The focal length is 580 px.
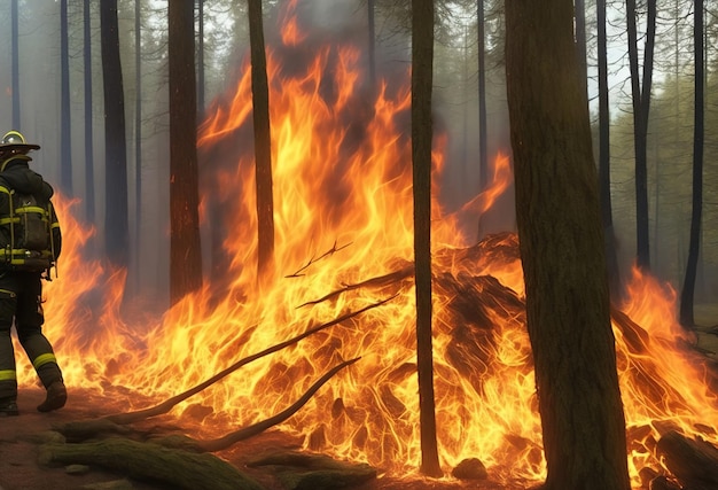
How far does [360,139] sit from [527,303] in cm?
804

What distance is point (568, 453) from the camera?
4383mm

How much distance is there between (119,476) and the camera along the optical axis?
14.8ft

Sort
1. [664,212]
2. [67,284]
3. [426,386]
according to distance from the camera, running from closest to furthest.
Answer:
1. [426,386]
2. [67,284]
3. [664,212]

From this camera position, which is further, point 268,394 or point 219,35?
point 219,35

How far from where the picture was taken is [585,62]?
50.0ft

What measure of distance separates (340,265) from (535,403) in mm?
3452

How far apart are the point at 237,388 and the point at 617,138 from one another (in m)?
32.2

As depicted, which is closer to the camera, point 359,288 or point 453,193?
point 359,288

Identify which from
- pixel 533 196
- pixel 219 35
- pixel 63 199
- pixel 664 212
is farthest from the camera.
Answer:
pixel 664 212

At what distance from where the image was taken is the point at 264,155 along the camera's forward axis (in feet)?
31.0

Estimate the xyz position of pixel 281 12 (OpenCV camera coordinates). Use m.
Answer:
(-2.12, -6.36, 15.87)

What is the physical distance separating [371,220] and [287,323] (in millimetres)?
2360

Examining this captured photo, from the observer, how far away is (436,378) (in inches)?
260

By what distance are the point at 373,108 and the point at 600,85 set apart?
691 cm

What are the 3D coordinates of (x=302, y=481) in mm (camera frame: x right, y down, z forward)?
(-471, 1958, 4812)

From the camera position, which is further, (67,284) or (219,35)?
(219,35)

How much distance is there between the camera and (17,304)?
6.11 meters

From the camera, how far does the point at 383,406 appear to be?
6469 mm

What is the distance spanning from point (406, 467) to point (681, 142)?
27.6 m

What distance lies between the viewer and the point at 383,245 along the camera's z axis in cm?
897

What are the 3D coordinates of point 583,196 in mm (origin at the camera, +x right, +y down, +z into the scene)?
(1697, -365, 4395)

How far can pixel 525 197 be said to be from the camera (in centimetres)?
452
